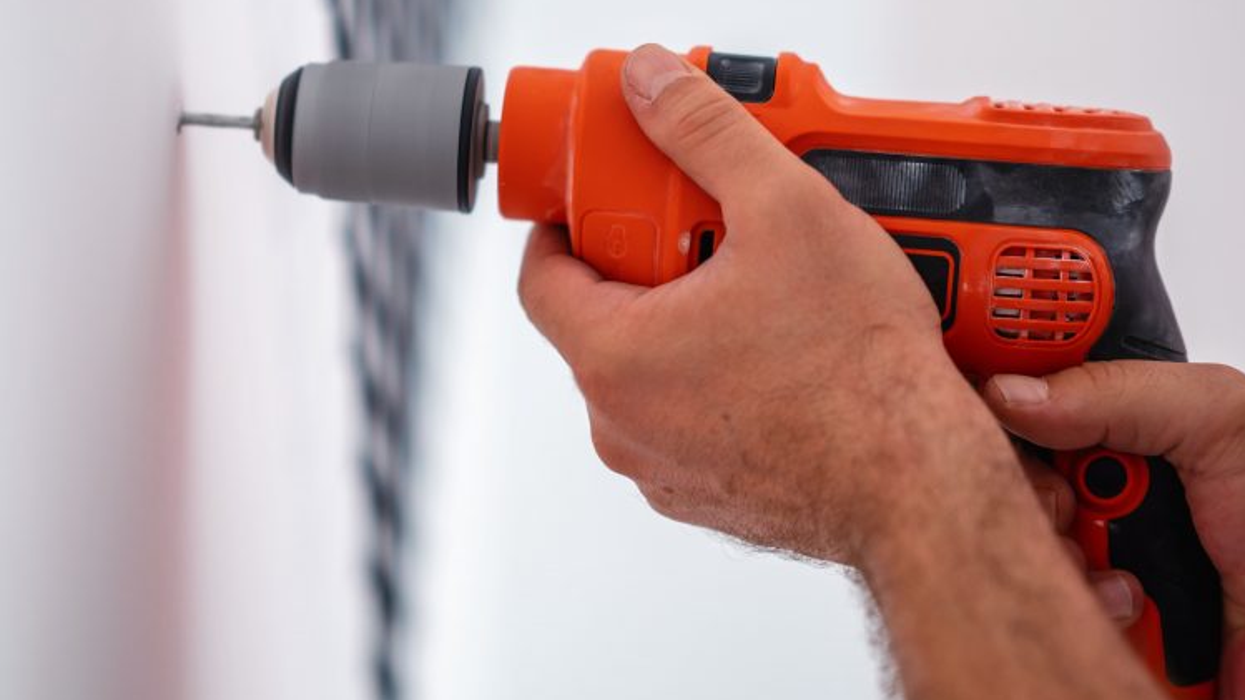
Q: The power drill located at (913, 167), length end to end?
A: about 30.2 cm
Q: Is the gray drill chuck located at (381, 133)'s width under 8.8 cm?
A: yes
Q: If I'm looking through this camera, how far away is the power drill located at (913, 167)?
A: about 35.8 cm
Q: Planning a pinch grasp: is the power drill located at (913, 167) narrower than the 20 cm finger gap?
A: yes
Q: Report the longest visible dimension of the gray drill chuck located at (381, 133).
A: about 7.1 cm
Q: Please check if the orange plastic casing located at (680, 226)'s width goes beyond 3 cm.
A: yes
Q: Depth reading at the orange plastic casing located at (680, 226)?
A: about 35.3 cm
